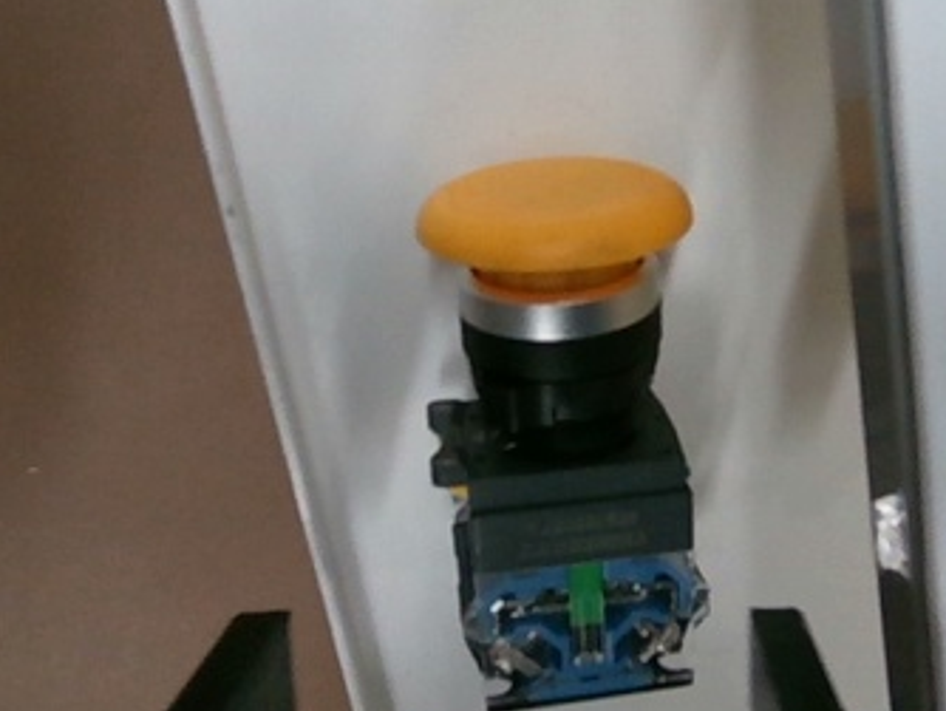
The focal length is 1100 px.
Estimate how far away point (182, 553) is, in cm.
41.6
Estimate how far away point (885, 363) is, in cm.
11.5
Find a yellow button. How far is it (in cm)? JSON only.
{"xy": [559, 222], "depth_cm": 13.6}
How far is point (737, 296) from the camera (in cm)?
17.2
